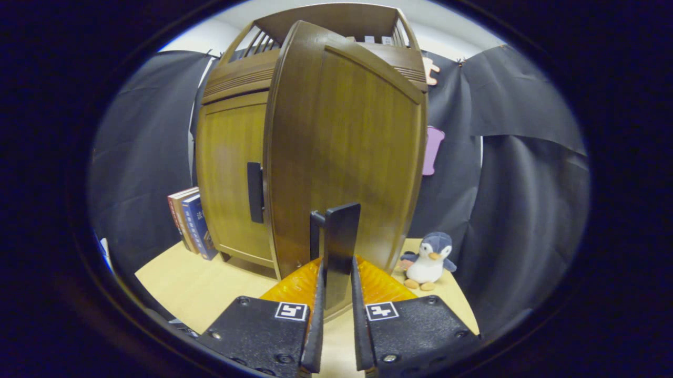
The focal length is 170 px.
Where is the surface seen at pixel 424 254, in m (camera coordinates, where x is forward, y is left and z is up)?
(0.427, -0.261, -0.211)

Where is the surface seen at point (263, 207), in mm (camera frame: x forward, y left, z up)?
(330, 157, -33)

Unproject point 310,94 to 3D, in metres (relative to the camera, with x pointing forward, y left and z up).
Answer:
(0.123, 0.023, 0.100)

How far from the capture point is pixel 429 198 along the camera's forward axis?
0.837 m

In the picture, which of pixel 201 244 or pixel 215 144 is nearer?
pixel 215 144

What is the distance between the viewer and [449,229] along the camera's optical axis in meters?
0.836

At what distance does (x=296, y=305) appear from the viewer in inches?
2.52

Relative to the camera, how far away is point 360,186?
206mm

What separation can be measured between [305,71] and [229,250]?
0.572 m

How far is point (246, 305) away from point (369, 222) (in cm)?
21.2

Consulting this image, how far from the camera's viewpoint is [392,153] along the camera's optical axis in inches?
9.13

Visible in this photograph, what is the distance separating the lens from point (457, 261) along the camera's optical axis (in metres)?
0.794

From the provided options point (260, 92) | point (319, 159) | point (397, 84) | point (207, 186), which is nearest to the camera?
point (319, 159)

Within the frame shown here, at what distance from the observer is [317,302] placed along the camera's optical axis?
7.3cm

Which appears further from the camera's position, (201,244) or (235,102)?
(201,244)

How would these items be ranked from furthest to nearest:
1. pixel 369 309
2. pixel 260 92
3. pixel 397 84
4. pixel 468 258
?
pixel 468 258 > pixel 260 92 > pixel 397 84 > pixel 369 309

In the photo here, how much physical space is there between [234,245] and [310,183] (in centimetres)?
44.9

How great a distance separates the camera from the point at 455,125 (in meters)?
0.714

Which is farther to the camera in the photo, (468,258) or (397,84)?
(468,258)

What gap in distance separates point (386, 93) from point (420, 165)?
0.555ft

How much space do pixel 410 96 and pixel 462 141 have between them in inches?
31.54

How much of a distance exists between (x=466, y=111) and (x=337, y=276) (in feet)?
3.801

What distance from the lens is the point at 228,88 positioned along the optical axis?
275 mm
